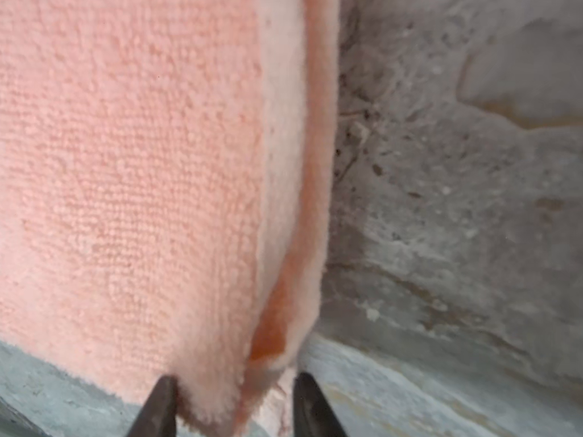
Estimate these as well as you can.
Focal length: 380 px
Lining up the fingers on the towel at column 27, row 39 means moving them 4.3 cm to the left and 7.6 cm up.
